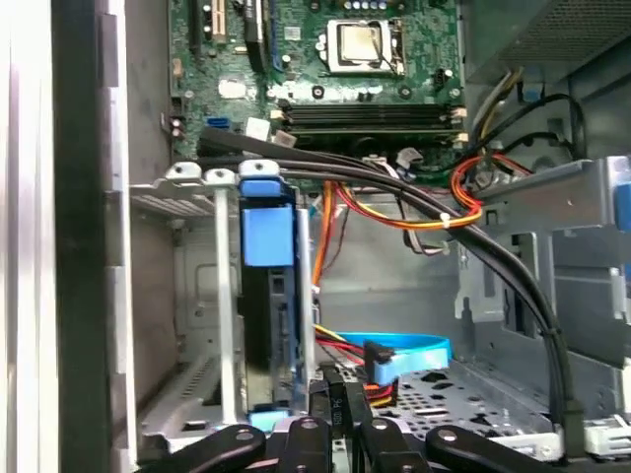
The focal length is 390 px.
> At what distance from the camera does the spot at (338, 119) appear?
0.318 m.
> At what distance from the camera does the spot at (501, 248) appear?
0.233 m.
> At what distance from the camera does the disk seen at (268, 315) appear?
0.180 m.
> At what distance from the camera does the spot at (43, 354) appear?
0.317 m.
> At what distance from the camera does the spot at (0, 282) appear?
0.316 m.
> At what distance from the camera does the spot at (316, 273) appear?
0.264 m.
